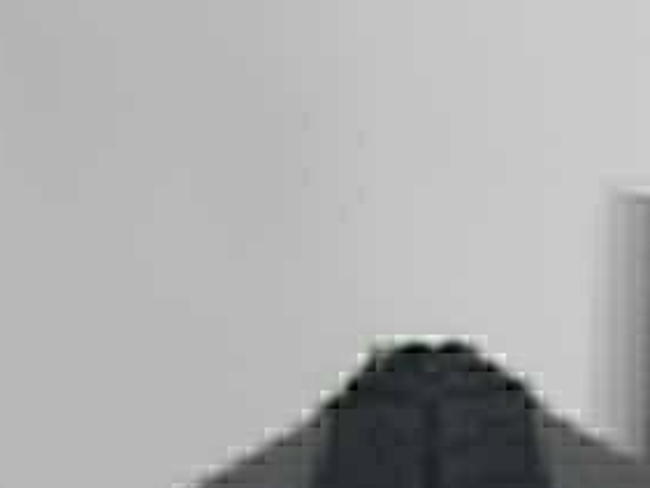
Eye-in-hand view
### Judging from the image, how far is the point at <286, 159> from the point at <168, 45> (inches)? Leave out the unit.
2.9

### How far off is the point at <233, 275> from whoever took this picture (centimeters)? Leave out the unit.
53.4

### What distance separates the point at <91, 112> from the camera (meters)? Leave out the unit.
0.589

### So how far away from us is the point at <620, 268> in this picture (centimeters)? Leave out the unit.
40.3

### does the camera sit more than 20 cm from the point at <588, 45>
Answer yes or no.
yes

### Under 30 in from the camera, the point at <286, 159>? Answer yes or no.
yes

